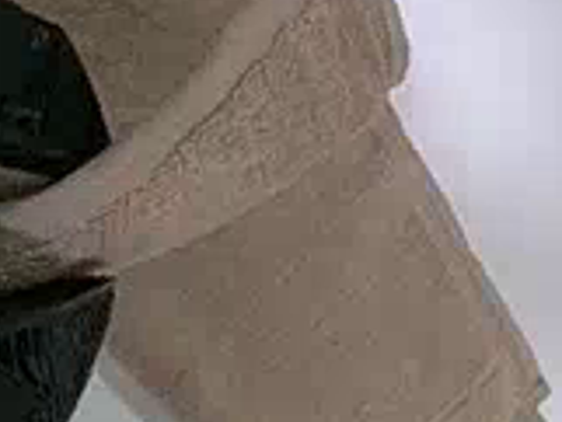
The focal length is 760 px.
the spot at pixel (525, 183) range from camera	430 mm
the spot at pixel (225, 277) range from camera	333 mm
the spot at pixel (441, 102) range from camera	387 mm
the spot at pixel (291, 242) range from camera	343 mm
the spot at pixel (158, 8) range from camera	297 mm
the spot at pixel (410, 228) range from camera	375 mm
